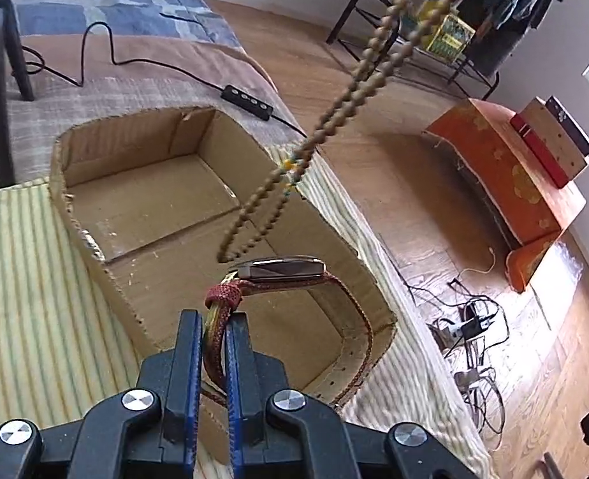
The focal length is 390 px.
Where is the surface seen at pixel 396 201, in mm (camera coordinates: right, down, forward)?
(325, -117, 1216)

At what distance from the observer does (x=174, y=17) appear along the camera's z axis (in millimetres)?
592

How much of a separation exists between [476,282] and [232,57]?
1.051m

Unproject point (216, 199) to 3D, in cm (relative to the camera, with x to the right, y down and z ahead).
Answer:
(-7.1, -3.7, 35.4)

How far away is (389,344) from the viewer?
28.1 cm

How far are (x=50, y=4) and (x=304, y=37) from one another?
145.6 centimetres

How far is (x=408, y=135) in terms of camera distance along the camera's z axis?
5.252 feet

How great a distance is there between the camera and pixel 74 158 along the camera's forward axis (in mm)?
269

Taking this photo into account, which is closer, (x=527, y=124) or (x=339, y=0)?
(x=527, y=124)

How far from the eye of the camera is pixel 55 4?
46.2 centimetres

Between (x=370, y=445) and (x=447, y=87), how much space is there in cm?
300.9

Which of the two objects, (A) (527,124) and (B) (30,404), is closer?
(B) (30,404)

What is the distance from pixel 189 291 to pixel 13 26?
26.8cm

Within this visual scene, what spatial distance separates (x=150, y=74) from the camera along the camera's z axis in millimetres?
433

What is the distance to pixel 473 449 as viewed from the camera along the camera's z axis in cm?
35.4

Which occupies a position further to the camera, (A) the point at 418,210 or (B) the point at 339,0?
(B) the point at 339,0

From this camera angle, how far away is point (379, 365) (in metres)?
0.358

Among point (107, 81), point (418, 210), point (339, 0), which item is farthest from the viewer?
point (339, 0)

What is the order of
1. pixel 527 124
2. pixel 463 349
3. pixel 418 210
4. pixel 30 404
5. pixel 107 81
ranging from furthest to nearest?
pixel 527 124 → pixel 418 210 → pixel 463 349 → pixel 107 81 → pixel 30 404

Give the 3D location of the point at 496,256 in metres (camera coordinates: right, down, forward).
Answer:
(0.814, 0.071, 1.420)

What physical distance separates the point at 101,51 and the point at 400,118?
58.34 inches

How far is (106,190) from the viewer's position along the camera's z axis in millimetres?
299

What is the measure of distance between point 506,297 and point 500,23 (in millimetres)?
1457
